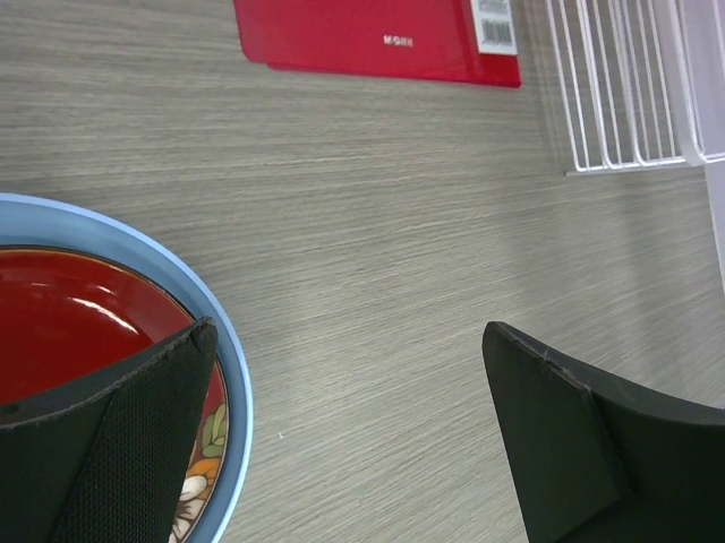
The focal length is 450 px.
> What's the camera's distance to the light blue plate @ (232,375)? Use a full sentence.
From where the picture was taken, the light blue plate @ (232,375) is about 213 millimetres away.
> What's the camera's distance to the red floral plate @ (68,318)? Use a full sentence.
From where the picture was taken, the red floral plate @ (68,318) is about 185 millimetres away.
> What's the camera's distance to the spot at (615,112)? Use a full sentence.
From where the picture was taken, the spot at (615,112) is about 468 millimetres away.
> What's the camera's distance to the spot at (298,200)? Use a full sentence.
From where the picture was taken, the spot at (298,200) is about 266 millimetres away.
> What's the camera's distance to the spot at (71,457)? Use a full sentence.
From where the picture was taken, the spot at (71,457) is about 73 millimetres away.
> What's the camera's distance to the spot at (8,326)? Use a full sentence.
From where the picture was taken, the spot at (8,326) is about 175 millimetres away.
